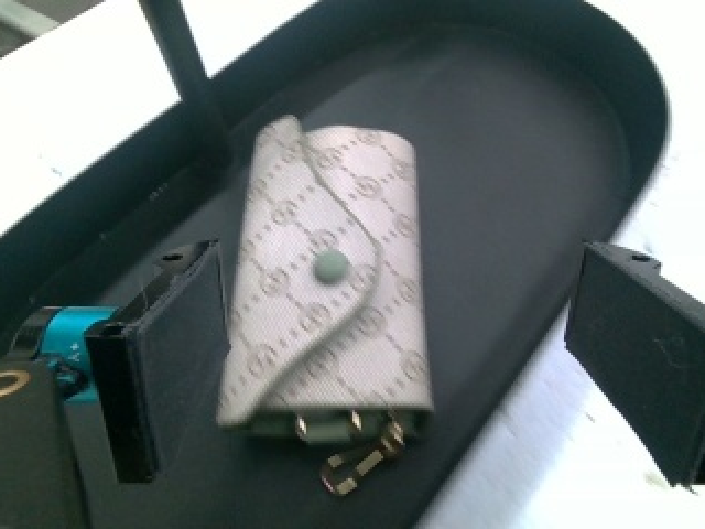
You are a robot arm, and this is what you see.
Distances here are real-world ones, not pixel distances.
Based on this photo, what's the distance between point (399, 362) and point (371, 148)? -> 76 mm
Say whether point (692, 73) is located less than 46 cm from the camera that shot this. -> yes
